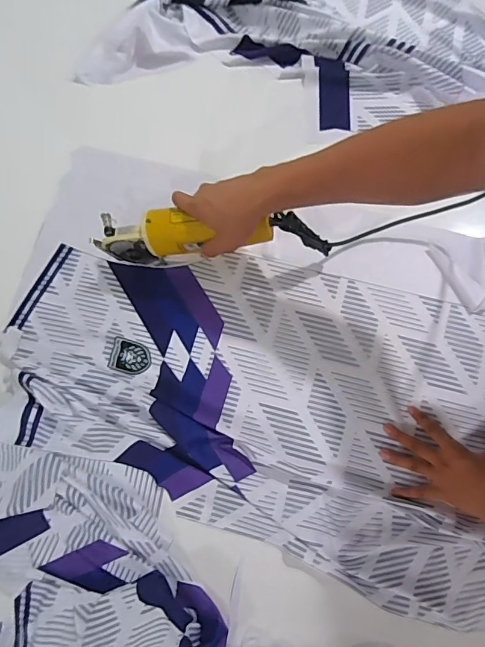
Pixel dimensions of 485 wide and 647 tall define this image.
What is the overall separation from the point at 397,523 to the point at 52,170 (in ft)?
2.613

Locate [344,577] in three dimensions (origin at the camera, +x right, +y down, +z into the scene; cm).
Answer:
(13.3, 33.2, 46.5)

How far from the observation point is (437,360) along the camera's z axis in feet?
1.828

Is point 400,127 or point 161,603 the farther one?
point 161,603

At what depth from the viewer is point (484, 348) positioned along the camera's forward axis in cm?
55.1

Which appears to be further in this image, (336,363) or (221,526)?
(336,363)

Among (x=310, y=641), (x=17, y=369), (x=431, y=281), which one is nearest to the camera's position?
(x=310, y=641)

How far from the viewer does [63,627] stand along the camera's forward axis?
52.0cm

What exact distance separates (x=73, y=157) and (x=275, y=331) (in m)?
0.466

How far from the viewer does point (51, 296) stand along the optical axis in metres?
0.715

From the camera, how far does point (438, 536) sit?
1.515 ft

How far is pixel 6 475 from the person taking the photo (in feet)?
1.988

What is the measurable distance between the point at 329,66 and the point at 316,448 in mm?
633

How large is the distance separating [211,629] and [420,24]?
1014 mm

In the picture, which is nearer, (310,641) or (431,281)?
(310,641)

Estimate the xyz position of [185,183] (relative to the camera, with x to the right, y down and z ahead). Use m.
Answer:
(-0.077, -0.212, 0.740)

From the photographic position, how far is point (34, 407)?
2.113 ft

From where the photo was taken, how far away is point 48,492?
23.14 inches

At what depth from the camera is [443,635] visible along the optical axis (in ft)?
1.406

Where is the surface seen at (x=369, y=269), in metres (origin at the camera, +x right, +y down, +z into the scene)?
(0.202, -0.075, 0.628)

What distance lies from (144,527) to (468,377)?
50.2cm

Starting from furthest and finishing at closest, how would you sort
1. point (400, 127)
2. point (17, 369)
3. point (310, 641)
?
1. point (17, 369)
2. point (310, 641)
3. point (400, 127)

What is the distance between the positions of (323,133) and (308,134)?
0.078 feet
